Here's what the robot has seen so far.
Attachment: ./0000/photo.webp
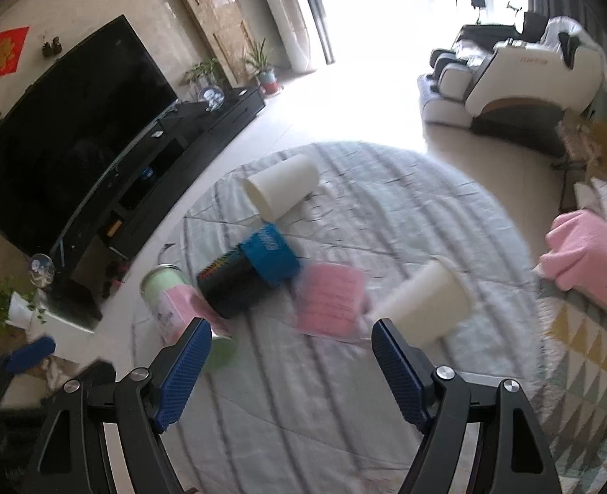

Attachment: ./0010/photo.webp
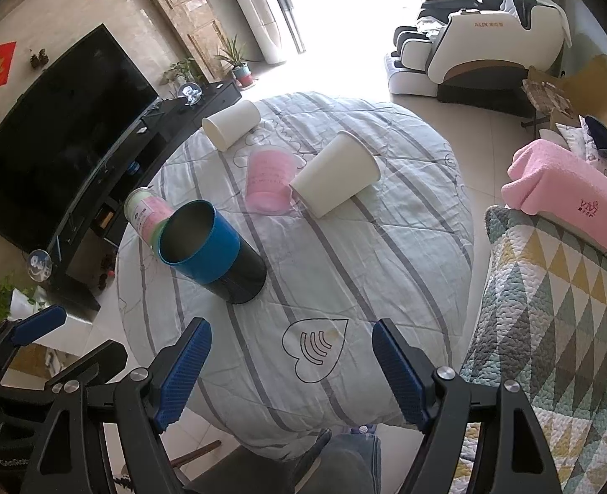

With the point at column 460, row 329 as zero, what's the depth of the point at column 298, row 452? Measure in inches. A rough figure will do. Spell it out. Three inches
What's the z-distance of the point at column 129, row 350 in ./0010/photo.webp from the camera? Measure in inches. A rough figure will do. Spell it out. Forty-three inches
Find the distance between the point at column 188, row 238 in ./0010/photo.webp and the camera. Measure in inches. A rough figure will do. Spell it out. Nine inches
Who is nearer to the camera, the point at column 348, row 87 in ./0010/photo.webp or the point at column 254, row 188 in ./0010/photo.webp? The point at column 254, row 188 in ./0010/photo.webp
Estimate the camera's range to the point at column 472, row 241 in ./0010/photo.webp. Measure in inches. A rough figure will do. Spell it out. Ten inches
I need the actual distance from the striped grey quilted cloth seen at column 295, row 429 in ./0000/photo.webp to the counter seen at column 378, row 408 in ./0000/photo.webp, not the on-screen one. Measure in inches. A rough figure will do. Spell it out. Three inches
